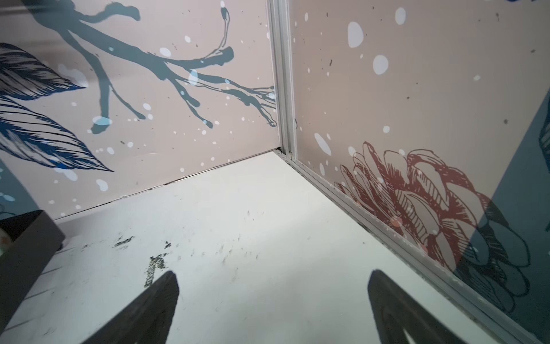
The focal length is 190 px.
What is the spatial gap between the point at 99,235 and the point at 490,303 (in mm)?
565

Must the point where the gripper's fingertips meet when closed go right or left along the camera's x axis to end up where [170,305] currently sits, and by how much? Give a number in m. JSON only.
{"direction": "left", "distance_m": 0.047}

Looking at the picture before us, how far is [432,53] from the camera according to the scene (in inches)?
8.15

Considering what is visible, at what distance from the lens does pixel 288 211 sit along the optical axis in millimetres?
328

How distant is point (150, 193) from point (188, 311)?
29.0 cm

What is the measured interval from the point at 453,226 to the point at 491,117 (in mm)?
130

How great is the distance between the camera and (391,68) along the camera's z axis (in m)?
0.25

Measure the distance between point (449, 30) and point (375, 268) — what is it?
0.25 metres

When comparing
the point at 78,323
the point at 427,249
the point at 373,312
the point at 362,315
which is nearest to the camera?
the point at 373,312

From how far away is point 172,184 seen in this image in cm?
44.2

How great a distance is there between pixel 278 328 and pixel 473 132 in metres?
0.27

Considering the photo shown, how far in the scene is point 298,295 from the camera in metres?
0.21

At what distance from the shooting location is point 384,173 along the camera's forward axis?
31.2 centimetres

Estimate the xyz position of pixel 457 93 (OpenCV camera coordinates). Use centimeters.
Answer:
(19.0, -7.3, 19.9)

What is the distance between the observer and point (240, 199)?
371 mm

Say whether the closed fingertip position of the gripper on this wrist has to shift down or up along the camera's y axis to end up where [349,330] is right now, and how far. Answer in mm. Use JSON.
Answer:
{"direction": "down", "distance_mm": 91}

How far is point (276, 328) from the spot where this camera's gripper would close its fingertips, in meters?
0.13

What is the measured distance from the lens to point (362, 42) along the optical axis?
10.90 inches

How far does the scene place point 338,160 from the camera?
0.41m

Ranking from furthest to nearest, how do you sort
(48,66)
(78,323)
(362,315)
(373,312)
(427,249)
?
(48,66), (427,249), (78,323), (362,315), (373,312)

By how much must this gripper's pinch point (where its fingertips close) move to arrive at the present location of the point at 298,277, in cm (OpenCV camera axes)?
(3.0, 6.9, 13.3)

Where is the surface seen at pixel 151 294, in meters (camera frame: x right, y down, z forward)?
(-0.049, 0.047, 0.077)

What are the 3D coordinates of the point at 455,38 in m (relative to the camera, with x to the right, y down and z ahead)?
(0.177, -0.119, 0.187)

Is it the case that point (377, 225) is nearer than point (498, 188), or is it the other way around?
point (498, 188)

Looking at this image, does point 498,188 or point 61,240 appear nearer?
point 498,188

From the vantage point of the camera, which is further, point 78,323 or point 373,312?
point 78,323

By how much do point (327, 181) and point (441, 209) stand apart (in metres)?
0.24
